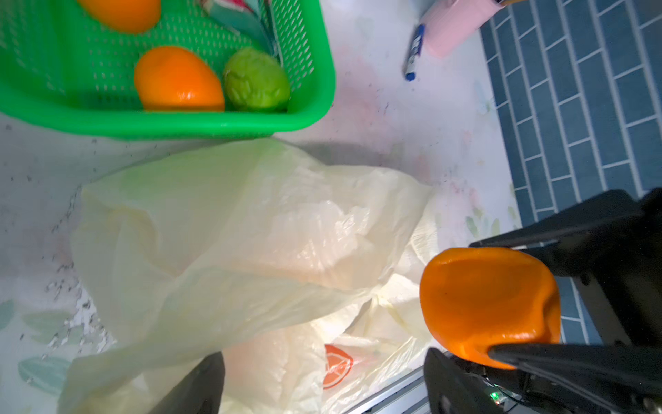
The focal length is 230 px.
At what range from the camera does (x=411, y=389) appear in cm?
35.8

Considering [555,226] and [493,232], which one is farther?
[493,232]

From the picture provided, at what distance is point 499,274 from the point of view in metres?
0.124

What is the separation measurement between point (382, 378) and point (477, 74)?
66.7 centimetres

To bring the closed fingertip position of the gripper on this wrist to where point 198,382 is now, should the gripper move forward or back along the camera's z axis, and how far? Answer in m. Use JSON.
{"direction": "back", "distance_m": 0.019}

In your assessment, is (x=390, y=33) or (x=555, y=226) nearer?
(x=555, y=226)

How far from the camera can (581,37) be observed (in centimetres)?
49.4

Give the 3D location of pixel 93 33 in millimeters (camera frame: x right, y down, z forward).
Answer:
(-229, -182, 234)

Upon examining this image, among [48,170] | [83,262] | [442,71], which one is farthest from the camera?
[442,71]

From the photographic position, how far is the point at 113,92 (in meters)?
0.235

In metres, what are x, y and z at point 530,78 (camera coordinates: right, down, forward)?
(0.513, -0.340, 0.573)

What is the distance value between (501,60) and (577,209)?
724mm

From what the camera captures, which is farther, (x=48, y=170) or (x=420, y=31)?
(x=420, y=31)

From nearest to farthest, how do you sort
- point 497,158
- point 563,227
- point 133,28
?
point 563,227 → point 133,28 → point 497,158

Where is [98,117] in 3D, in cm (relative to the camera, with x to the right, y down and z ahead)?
(-14.6, -6.7, 15.1)

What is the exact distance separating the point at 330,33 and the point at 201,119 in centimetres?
31.0

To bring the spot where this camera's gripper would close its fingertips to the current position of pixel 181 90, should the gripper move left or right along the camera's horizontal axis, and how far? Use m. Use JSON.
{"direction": "left", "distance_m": 0.123}

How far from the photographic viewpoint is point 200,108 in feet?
0.709

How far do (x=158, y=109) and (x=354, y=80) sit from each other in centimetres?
30.0

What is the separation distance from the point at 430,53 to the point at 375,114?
0.232 meters

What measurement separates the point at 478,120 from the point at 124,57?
0.651 m

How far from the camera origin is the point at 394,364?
1.020ft

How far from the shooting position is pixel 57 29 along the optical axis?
220 mm

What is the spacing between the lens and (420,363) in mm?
372

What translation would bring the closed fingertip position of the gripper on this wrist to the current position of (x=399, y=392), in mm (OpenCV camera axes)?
(117, 183, 255)

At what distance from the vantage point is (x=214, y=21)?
29.2 cm

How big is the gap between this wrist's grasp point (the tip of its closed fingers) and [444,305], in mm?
83
